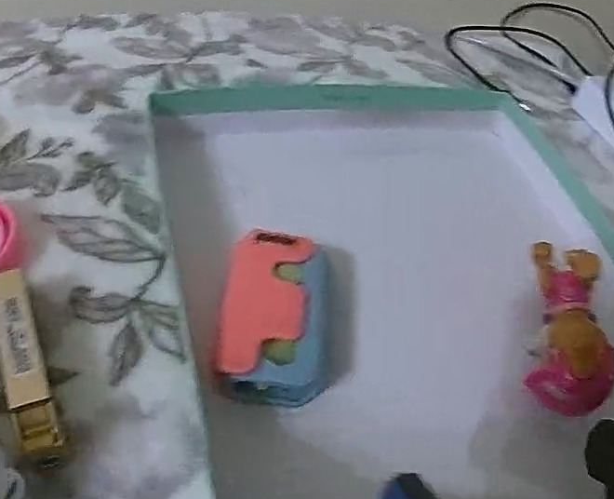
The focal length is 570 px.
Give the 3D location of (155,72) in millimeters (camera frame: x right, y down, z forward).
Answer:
(-90, -113, 338)

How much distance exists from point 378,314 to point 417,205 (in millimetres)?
77

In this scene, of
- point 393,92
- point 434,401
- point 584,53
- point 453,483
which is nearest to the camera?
point 453,483

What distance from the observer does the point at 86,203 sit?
259 mm

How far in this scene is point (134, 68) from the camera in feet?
1.12

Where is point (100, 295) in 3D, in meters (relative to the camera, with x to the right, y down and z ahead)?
(-0.084, 0.018, 0.224)

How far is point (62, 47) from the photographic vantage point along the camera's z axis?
36.2 centimetres

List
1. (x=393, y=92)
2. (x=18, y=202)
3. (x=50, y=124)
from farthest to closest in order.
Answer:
(x=393, y=92) > (x=50, y=124) > (x=18, y=202)

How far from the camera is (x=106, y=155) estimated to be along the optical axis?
28.5cm

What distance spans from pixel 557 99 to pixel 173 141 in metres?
0.32

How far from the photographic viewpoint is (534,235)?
0.30 metres

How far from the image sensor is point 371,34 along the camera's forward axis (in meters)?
0.44

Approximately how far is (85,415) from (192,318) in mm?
57

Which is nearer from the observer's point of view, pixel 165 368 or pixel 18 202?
pixel 165 368

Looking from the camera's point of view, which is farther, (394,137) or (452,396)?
(394,137)

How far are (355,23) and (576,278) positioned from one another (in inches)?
11.89

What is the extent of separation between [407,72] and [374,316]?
230mm

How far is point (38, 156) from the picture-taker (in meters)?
0.28

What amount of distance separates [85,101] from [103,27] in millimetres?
108

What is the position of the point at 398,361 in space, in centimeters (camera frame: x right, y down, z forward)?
(3.7, 4.4, 22.5)

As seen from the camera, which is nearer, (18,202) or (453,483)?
(453,483)

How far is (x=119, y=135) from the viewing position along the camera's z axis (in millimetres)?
296

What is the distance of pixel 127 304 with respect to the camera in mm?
223
